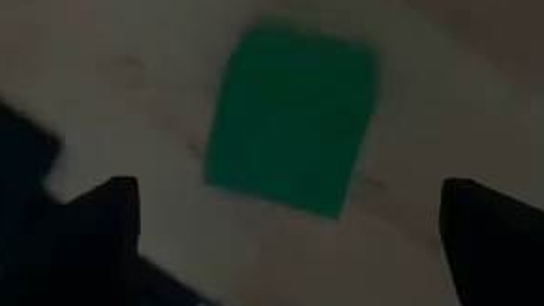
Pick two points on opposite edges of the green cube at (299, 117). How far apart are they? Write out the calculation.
Physical size ~ 2.8 cm
Edges: (220, 96), (363, 135)
Size in the image = sqrt((363 - 220)**2 + (135 - 96)**2) = 148 px
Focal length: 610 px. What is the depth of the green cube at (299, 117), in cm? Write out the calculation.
Depth = focal length * physical size / size in the image = 610 * 2.8 / 148 = 11.5 cm
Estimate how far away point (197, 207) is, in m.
0.17
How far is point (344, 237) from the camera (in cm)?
16.1
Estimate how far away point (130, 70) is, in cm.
15.7
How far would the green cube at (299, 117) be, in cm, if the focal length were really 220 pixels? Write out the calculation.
Depth = focal length * physical size / size in the image = 220 * 2.8 / 148 = 4.2 cm
